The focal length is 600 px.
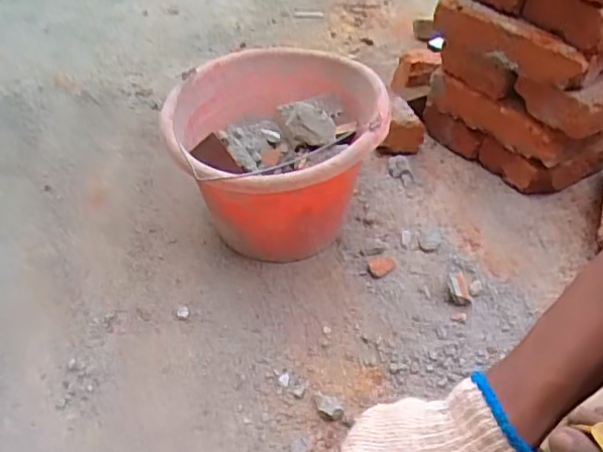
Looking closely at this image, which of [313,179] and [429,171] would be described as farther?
[429,171]

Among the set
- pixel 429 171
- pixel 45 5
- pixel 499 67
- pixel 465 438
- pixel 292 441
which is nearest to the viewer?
pixel 465 438

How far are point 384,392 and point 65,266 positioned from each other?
0.367 m

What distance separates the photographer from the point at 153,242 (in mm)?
684

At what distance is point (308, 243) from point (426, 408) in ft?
1.030

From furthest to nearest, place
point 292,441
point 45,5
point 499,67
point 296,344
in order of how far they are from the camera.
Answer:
point 45,5 > point 499,67 > point 296,344 > point 292,441

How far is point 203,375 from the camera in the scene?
1.831 ft

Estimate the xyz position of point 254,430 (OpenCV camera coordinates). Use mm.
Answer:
(-41, 178, 521)

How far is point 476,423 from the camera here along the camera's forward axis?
0.330 m

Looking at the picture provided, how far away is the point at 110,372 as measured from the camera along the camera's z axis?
1.835 feet

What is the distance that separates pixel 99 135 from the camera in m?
0.812

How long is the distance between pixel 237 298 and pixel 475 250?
0.894ft

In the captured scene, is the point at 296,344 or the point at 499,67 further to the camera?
the point at 499,67

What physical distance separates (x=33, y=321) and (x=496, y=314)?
1.532 ft

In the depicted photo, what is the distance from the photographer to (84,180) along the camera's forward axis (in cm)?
75.2

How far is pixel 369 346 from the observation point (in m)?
0.587

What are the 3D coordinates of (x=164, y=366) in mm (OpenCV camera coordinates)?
(-130, 133, 566)

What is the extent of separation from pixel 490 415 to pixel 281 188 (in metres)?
0.271

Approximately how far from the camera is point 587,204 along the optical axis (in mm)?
744

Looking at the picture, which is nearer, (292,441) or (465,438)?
(465,438)

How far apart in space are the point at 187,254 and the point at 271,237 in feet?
0.344

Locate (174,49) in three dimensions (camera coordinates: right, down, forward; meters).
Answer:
(-0.211, -0.292, 0.994)

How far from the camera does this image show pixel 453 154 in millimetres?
801
